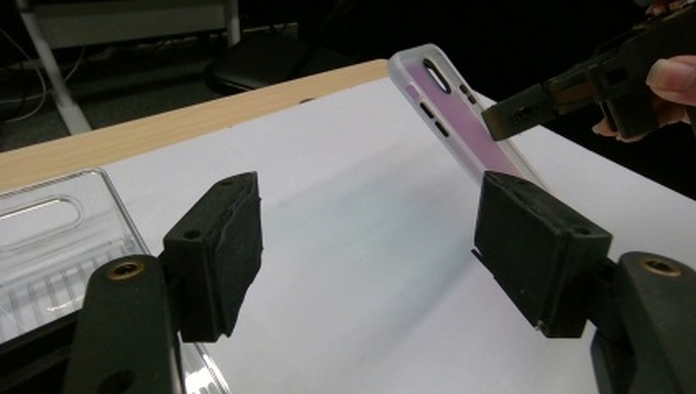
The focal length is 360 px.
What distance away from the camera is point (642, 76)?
179 mm

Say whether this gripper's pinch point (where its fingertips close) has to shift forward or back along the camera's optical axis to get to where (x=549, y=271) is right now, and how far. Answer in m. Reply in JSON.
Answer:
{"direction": "back", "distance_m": 0.039}

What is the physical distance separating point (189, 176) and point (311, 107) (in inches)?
7.75

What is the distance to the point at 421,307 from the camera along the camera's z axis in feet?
0.945

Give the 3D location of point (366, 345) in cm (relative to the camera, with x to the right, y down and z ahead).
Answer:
(1.4, 10.8, 25.8)

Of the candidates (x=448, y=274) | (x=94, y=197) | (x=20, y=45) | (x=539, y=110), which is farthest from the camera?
(x=20, y=45)

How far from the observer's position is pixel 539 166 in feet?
1.525

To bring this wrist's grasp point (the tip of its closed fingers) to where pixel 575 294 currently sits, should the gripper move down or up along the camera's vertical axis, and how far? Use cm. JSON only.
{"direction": "down", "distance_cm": 1.8}

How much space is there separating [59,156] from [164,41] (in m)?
1.974

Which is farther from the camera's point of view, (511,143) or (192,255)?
(511,143)

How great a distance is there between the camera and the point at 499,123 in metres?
0.237

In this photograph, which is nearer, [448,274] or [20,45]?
[448,274]

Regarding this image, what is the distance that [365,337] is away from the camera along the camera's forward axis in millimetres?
263

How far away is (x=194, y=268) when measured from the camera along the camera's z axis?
7.1cm

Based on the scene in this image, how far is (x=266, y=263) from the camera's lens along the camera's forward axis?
0.297 metres

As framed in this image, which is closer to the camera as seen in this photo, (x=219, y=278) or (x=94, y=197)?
(x=219, y=278)

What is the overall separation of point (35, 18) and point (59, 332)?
1646 millimetres

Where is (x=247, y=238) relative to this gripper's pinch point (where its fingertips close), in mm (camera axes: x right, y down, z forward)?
(-35, 9, -21)

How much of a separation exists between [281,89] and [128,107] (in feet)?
4.369

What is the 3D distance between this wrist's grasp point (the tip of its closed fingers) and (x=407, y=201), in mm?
272

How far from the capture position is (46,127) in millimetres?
1374

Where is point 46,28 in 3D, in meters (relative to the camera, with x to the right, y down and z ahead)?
(-1.075, -0.603, 1.266)

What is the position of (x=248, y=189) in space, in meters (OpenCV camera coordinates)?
(-0.027, -0.002, 0.097)

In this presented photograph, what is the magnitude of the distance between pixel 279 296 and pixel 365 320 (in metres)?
0.069

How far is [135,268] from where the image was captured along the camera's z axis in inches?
2.74

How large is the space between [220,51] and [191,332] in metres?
2.299

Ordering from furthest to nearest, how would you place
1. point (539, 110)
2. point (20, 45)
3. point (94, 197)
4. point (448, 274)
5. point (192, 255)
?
1. point (20, 45)
2. point (448, 274)
3. point (94, 197)
4. point (539, 110)
5. point (192, 255)
